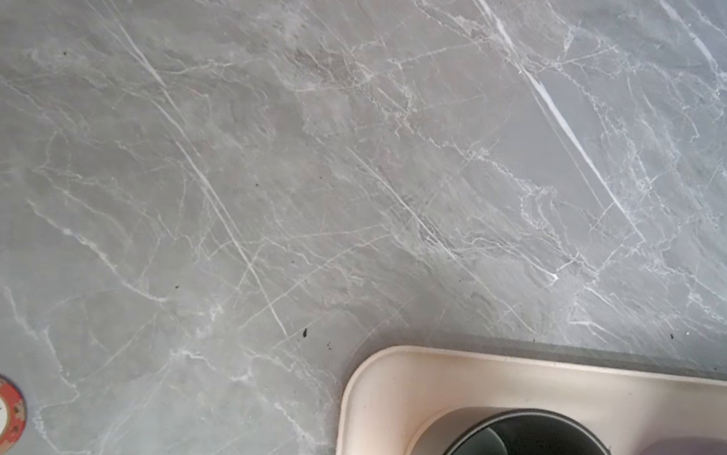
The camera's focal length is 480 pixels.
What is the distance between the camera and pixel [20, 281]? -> 0.280 m
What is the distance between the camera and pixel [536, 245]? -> 0.299 m
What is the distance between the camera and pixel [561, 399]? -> 0.274 m
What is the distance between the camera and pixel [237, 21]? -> 0.321 m
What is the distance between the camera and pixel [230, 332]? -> 0.278 m
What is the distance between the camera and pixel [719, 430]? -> 0.273 m
